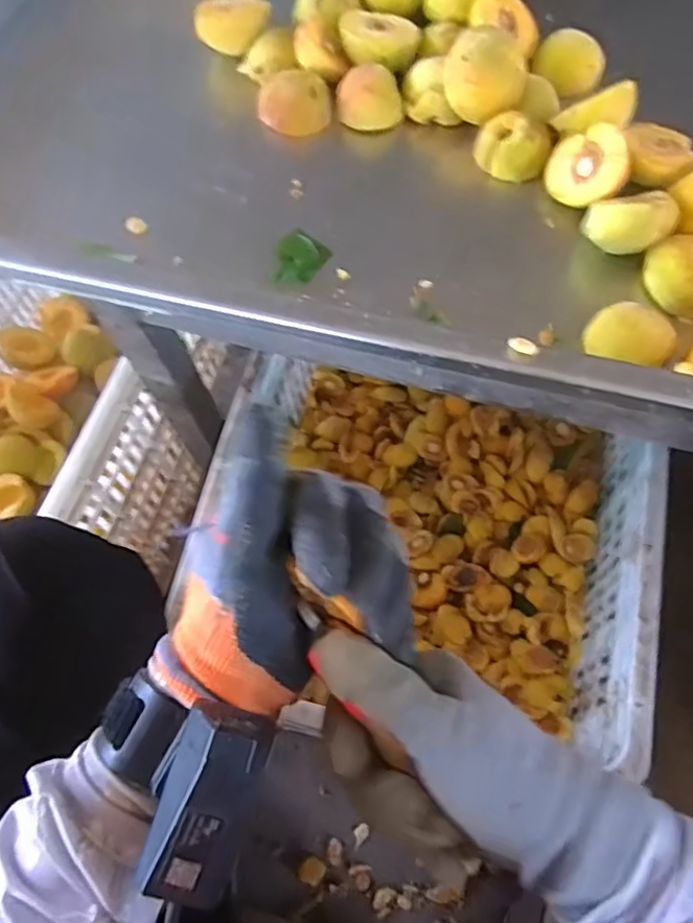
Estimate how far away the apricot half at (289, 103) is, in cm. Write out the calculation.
Endpoints: (256, 103), (333, 103)
Actual size: about 6.2 cm
Size in the image = 333 - 256 = 77 px
Focal length: about 630 px
Distance = focal length * actual size / size in the image = 630 * 6.2 / 77 = 50.7 cm
